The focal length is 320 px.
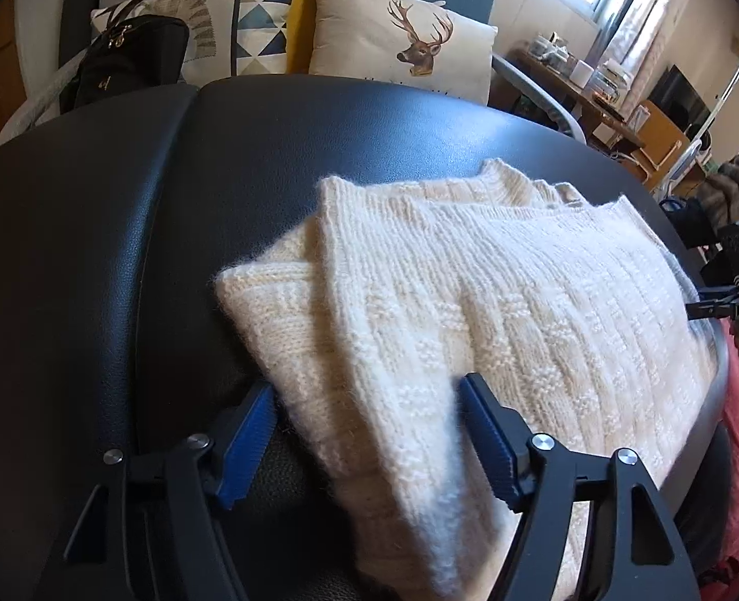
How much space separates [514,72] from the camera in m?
0.64

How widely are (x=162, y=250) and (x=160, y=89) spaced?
0.25m

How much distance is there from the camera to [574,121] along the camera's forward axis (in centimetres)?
55.6

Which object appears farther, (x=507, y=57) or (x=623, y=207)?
(x=507, y=57)

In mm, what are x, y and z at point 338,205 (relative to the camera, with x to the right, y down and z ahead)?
(-14, -44, 141)

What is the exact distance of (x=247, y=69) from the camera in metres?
0.50

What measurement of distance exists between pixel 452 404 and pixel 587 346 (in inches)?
3.18

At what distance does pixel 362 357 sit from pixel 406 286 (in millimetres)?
38

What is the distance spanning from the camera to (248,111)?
0.23m

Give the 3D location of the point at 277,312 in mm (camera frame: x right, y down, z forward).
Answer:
(-34, 4, 112)

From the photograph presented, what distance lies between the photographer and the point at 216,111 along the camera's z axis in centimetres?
22.0

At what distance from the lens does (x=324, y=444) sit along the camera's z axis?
3.73 inches

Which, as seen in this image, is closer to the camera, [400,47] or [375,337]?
[375,337]

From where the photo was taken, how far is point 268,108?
0.765 ft

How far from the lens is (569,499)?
0.162 ft

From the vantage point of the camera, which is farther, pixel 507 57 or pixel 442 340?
pixel 507 57

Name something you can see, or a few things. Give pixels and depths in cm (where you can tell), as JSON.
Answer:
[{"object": "deer cushion", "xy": [409, 36], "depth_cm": 53.1}, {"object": "sweater", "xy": [476, 324], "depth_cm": 12.3}, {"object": "black bag", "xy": [127, 61]}, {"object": "black padded tabletop", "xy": [116, 221], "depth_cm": 14.5}, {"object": "triangle-print cushion", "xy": [250, 20]}]

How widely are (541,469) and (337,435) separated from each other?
6.2 cm
